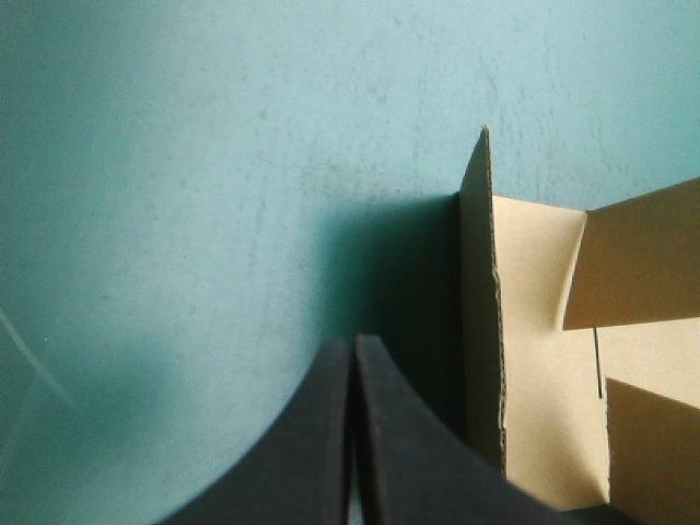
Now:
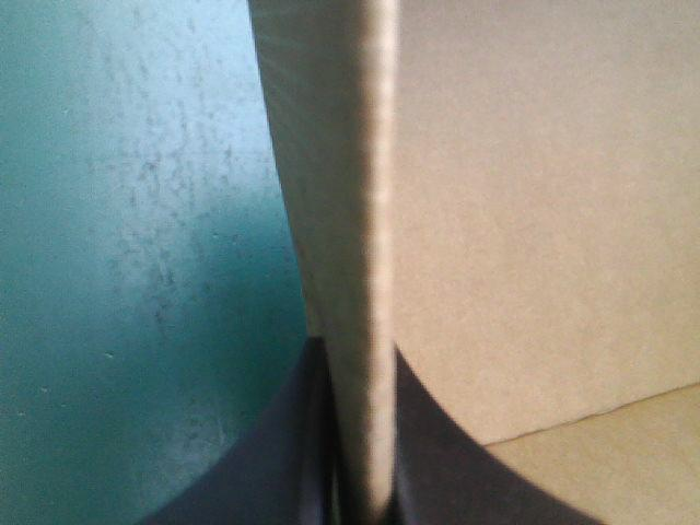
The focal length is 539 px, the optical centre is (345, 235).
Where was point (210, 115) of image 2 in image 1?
[554, 192]
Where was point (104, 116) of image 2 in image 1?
[494, 170]
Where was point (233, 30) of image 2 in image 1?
[573, 135]
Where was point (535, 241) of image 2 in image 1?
out of view
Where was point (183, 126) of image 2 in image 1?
[538, 195]
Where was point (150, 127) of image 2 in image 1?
[519, 188]
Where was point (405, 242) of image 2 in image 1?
out of view
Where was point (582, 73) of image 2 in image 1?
out of view
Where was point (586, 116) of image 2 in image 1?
out of view
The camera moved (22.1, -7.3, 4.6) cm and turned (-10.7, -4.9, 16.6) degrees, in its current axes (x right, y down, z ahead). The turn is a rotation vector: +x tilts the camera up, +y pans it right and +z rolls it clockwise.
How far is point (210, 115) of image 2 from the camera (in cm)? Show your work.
In image 1: (554, 192)
Lens distortion: small
Corrected for the turn = (554, 192) rotated by (10.7, 4.9, -16.6) degrees = (581, 15)
Shift in x = 581 - 210 = 371 px
Pixels from centre = 581 - 345 = 236 px
Depth = (focal length * move right - pixels from centre * move ahead) / shift = (539 * 22.1 - 236 * 4.6) / 371 = (11911.9 - 1085.6) / 371 = 10826.3 / 371 = 29.2 cm
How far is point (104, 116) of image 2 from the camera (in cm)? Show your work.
In image 1: (494, 170)
Lens distortion: small
Corrected for the turn = (494, 170) rotated by (10.7, 4.9, -16.6) degrees = (511, 11)
Shift in x = 511 - 104 = 407 px
Pixels from centre = 511 - 345 = 166 px
Depth = (focal length * move right - pixels from centre * move ahead) / shift = (539 * 22.1 - 166 * 4.6) / 407 = (11911.9 - 763.6) / 407 = 11148.3 / 407 = 27.4 cm
